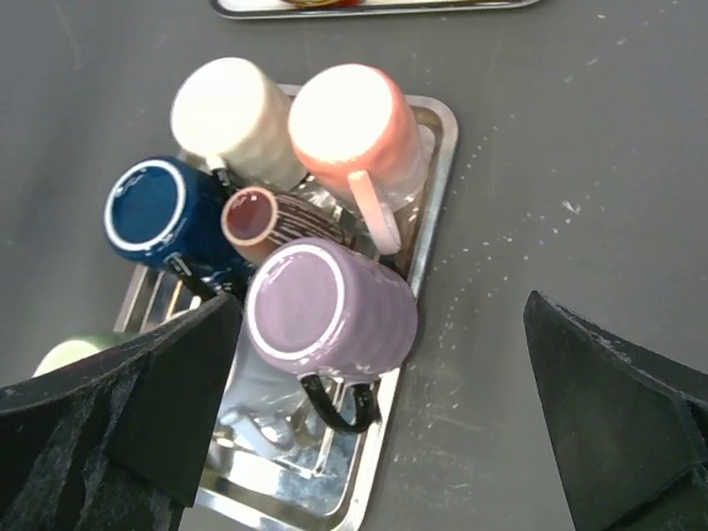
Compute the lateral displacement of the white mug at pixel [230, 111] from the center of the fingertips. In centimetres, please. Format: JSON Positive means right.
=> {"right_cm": -11.5}
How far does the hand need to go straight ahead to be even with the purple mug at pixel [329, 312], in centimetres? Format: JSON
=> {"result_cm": 6.6}
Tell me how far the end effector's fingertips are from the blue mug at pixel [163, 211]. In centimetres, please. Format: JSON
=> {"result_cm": 25.8}
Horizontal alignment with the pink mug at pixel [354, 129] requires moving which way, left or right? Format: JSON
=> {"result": "left"}
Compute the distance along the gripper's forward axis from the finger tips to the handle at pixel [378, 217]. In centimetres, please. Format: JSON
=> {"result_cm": 14.1}
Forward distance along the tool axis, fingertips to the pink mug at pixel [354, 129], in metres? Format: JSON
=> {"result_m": 0.174}
